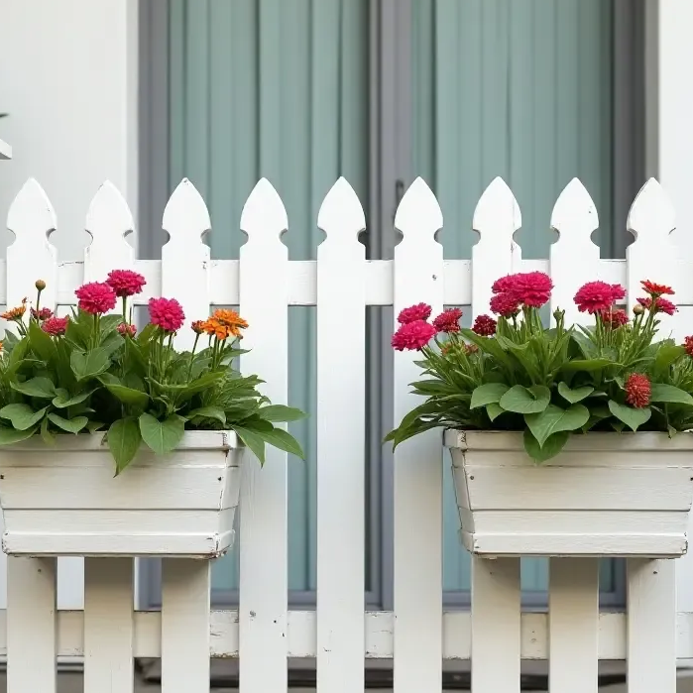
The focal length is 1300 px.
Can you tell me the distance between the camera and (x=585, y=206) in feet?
8.81

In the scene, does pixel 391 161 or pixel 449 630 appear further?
pixel 391 161

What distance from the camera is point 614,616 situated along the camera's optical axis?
267 cm

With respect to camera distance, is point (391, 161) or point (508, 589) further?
point (391, 161)

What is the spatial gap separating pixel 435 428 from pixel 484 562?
0.29m

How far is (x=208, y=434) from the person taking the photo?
2425mm

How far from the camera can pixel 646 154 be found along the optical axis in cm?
408

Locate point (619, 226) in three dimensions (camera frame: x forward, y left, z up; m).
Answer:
(4.18, -0.87, 0.38)

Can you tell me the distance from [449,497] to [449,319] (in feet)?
5.40

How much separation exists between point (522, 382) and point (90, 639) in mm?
1034

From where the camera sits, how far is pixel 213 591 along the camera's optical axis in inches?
163

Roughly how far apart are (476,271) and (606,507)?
0.56m

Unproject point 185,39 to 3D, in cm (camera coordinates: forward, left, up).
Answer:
(423, 52, 100)

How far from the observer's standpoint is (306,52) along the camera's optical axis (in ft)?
13.9

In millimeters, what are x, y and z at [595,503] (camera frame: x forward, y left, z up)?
(2423, -460, -289)

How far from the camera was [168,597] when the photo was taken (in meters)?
2.65

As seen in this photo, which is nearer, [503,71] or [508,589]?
[508,589]

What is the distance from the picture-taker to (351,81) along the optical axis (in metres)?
4.22

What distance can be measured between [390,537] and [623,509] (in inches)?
67.4

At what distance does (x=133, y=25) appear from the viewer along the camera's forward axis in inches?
160

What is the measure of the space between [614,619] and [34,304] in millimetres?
1358
